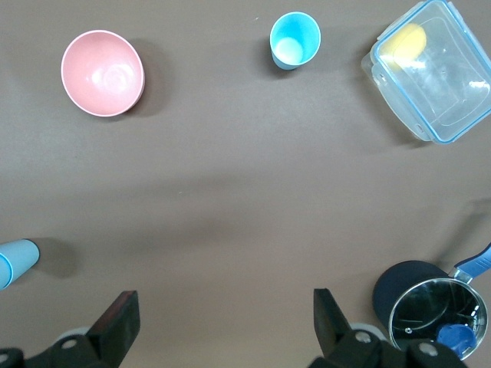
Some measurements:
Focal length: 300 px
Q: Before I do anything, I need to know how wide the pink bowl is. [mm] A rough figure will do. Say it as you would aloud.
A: one hundred twenty-seven millimetres
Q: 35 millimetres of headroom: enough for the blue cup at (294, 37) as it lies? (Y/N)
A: N
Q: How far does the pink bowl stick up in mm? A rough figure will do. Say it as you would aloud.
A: sixty-two millimetres
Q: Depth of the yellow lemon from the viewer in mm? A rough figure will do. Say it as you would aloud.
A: four hundred eighty-two millimetres
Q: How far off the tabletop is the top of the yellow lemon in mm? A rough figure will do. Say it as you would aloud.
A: forty-six millimetres
